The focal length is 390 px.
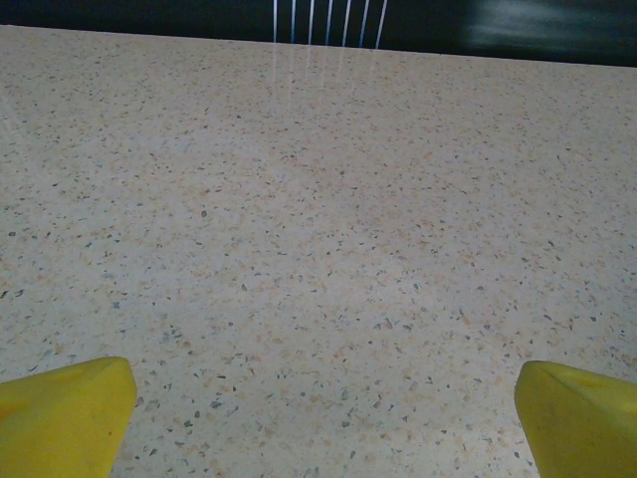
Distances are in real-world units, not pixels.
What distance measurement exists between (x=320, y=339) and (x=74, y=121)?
0.243 meters

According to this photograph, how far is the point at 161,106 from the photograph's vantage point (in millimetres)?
302

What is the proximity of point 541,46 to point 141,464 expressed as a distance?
531 mm

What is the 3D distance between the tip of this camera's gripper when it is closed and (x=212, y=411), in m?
0.085

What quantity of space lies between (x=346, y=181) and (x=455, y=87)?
0.621 feet

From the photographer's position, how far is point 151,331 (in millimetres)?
178

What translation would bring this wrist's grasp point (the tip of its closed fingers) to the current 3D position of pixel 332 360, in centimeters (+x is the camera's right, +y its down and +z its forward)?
(0.5, 2.1, 8.3)

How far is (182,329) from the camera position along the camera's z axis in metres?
0.179

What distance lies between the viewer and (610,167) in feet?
0.989

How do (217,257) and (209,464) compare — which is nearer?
(209,464)

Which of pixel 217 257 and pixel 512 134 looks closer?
pixel 217 257

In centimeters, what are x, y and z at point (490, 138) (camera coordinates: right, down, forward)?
(14.0, -8.1, 31.3)

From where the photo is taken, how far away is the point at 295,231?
226mm

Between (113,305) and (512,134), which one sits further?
(512,134)

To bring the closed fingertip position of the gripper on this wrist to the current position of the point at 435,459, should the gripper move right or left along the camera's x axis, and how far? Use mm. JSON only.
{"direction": "right", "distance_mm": 45}

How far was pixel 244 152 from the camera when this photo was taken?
0.891ft

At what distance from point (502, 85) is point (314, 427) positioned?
14.58 inches

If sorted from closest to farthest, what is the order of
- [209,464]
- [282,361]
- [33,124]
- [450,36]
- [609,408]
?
[609,408] → [209,464] → [282,361] → [33,124] → [450,36]

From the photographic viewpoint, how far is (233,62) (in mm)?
363

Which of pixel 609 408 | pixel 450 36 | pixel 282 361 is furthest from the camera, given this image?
pixel 450 36

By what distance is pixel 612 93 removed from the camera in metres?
0.393

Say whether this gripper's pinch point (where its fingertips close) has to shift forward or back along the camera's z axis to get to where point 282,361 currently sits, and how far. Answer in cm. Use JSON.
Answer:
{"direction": "forward", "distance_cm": 8.0}

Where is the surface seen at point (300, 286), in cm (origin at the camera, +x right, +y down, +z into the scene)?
(-1.0, 2.5, 20.1)

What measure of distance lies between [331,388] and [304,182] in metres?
0.136

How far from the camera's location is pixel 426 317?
195 mm

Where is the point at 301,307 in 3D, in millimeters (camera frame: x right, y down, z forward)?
(-9, 34, 193)

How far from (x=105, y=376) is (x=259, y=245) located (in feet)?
0.450
